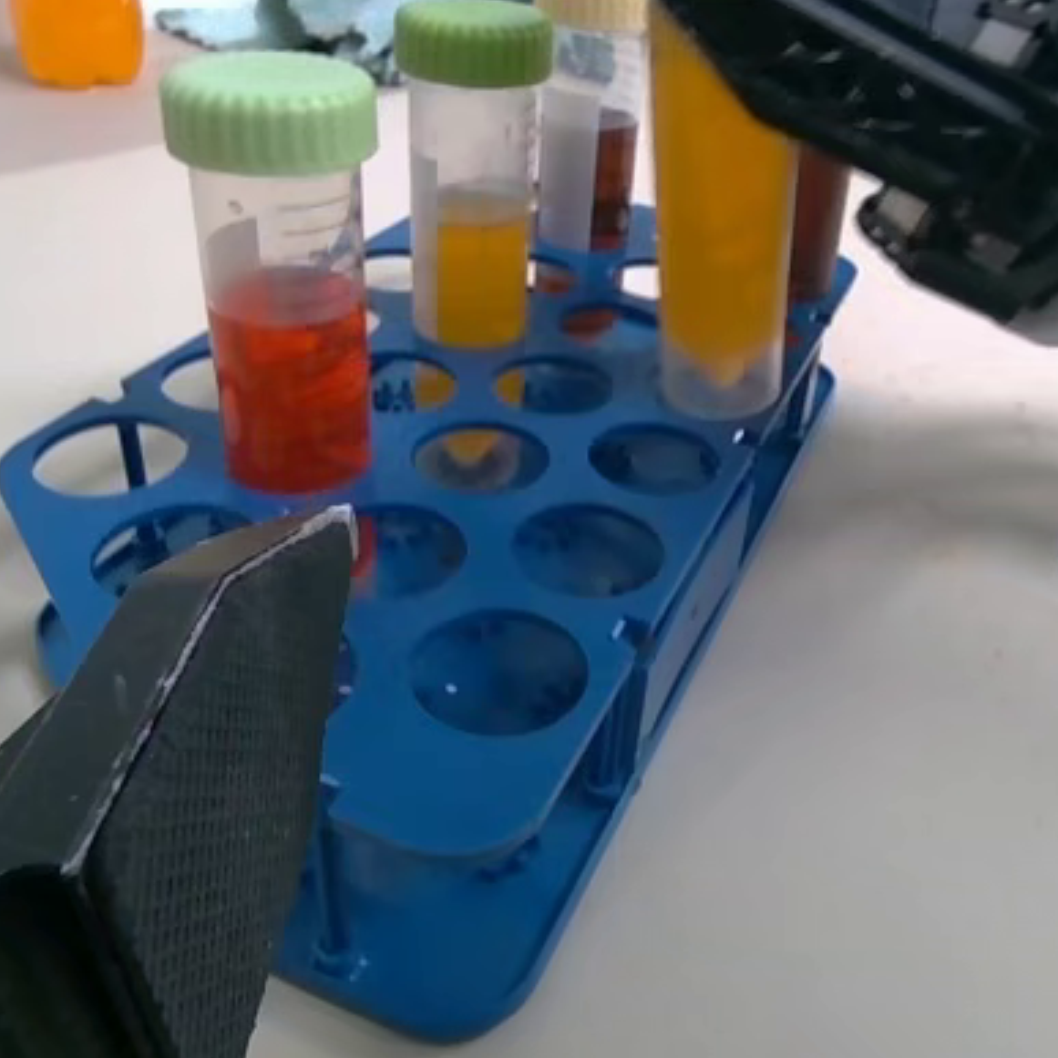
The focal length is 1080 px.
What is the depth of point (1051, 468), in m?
0.317
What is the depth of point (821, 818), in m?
0.202
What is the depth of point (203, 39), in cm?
64.2
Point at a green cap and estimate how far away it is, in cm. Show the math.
Pixel: (250, 116)
Edge pixels: (162, 114), (375, 114)
Span in pixels = 375 - 162 = 213 px
Actual span: about 3.3 cm
Depth = focal length * actual span / span in pixels = 1080 * 3.3 / 213 = 16.7 cm
